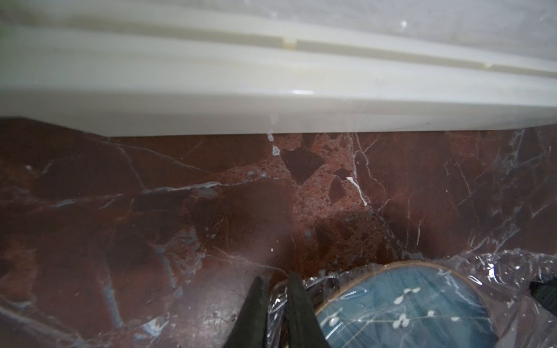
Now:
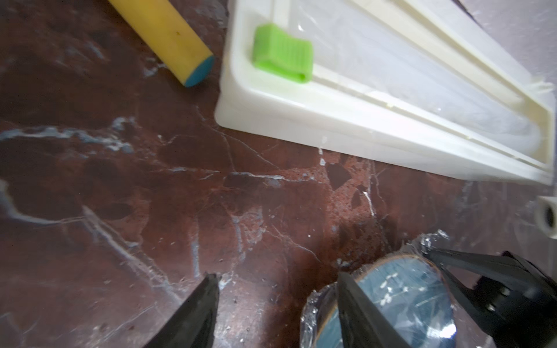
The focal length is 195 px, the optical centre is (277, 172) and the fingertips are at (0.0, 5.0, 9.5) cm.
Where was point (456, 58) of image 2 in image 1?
out of view
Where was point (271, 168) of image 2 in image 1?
[199, 175]
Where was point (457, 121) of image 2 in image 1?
[458, 40]
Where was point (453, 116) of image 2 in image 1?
[446, 32]
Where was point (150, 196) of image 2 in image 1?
[34, 243]
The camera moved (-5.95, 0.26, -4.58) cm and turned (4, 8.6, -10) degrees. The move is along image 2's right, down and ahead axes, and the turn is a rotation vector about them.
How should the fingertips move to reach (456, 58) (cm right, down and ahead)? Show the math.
Match in image 1: out of view, so can't triangulate
Depth by eye ≈ 13.6 cm
Right of the camera ≈ 12.5 cm
Down from the camera ≈ -7.5 cm
From the fingertips = (right, down, depth) − fingertips = (12.5, -7.5, 13.6) − (0.0, 5.0, 9.5) = (12.5, -12.5, 4.1) cm
Between the fingers? no
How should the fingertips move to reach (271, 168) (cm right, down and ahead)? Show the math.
Match in image 1: (199, 175)
Lens distortion: small
Corrected for the turn = (199, 175) rotated by (-4, -8.6, 10) degrees = (162, 172)
Parallax in x = 162 − 271 = -109 px
Pixels from centre = 162 − 277 = -115 px
Depth = (focal length × move right − pixels from centre × move ahead) ÷ parallax = (195 × (-5.95) − (-115) × (-4.58)) ÷ (-109) = (-1160.25 − 526.7) ÷ (-109) = -1686.95 ÷ (-109) = 15.5 cm
Right of the camera = (x − centre x) × depth ÷ focal length = (271 − 277) × 15.5 ÷ 195 = -0.5 cm
Down from the camera = (y − centre y) × depth ÷ focal length = (168 − 172) × 15.5 ÷ 195 = -0.3 cm
From the fingertips = (right, down, depth) − fingertips = (-0.5, -0.3, 15.5) − (0.0, 5.0, 9.5) = (-0.5, -5.3, 6.0) cm
Between the fingers? no
